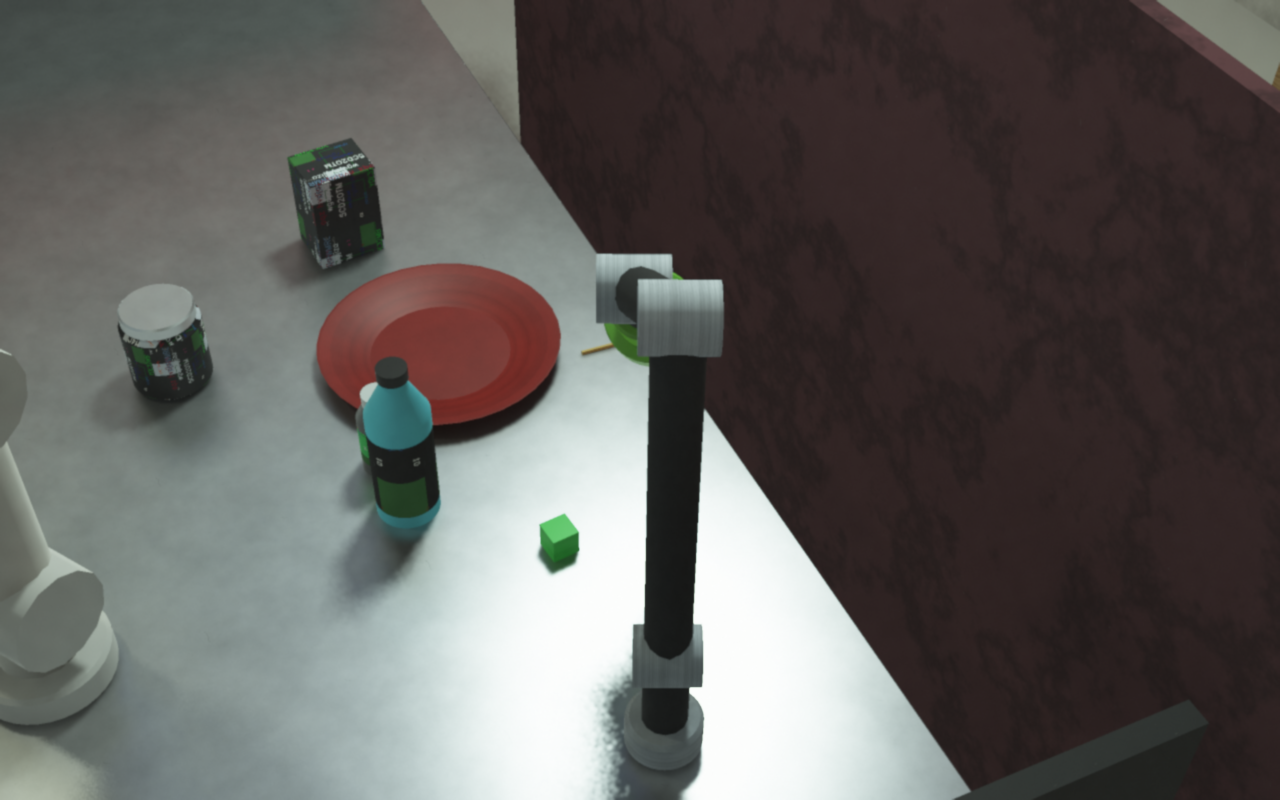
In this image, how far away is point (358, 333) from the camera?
1713mm

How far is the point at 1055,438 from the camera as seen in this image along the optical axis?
1495 mm

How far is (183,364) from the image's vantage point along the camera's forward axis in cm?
161.5

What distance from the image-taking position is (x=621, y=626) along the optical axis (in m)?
1.436

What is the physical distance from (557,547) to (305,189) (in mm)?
552

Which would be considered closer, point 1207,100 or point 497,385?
point 1207,100

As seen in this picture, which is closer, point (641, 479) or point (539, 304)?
point (641, 479)

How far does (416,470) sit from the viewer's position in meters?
1.469

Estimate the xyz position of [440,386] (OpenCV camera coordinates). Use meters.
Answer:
(-0.214, -0.014, 1.661)

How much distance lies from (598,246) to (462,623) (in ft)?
4.165

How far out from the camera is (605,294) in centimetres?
115.5

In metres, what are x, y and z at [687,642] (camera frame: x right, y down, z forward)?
(0.038, 0.194, 1.238)

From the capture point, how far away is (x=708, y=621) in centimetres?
144.2

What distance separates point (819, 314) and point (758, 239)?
0.161 m

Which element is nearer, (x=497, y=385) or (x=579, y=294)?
(x=497, y=385)

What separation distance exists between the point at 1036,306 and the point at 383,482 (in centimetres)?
64.2

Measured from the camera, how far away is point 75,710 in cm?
135.2
